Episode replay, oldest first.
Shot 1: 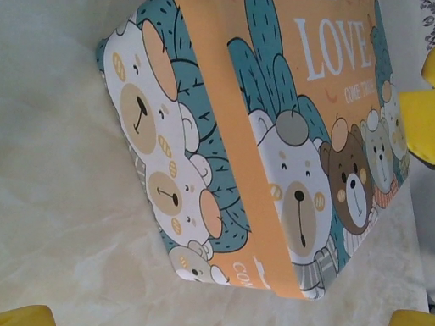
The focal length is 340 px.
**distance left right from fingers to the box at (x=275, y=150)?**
1.8 centimetres to the right

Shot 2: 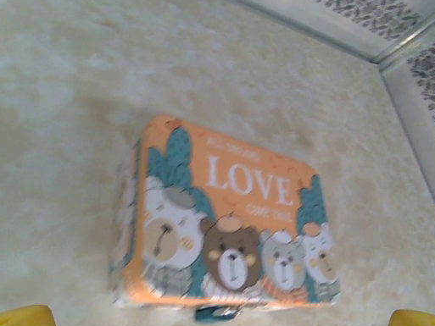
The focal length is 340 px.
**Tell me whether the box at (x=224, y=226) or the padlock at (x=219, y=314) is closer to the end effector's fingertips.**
the box

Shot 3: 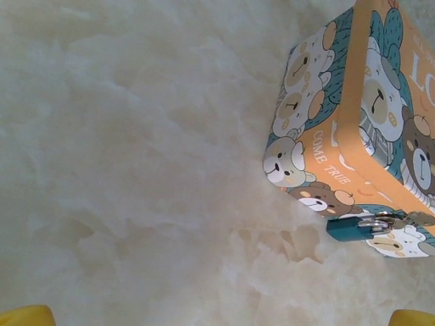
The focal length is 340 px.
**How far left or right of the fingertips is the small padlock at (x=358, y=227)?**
9.6 centimetres to the right

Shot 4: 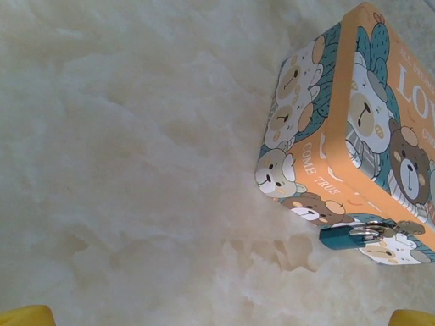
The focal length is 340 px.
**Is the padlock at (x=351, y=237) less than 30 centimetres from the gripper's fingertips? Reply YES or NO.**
YES

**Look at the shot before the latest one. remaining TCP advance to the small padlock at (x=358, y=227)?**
approximately 13.4 centimetres

